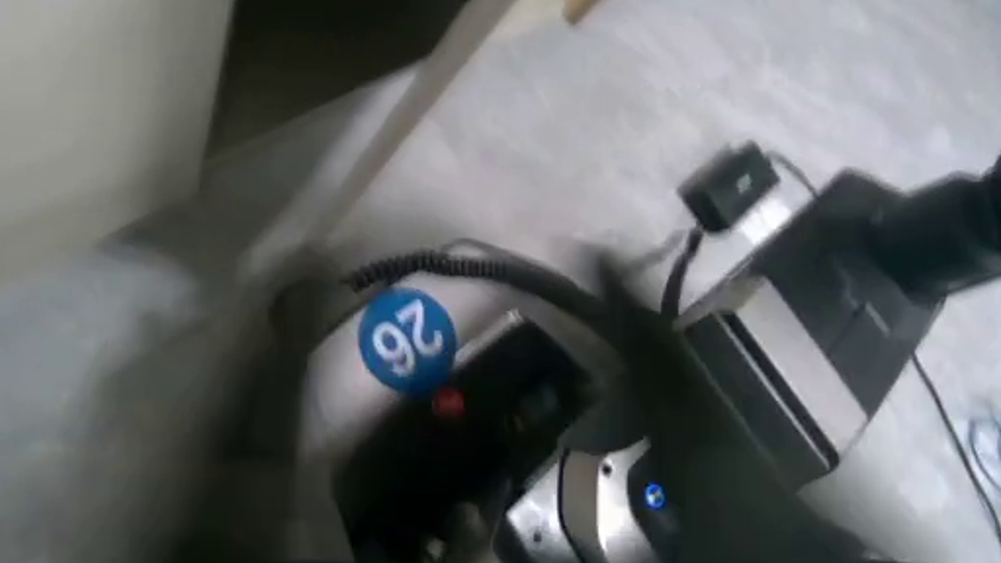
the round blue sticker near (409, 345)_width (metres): 0.098
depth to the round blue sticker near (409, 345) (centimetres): 57.3
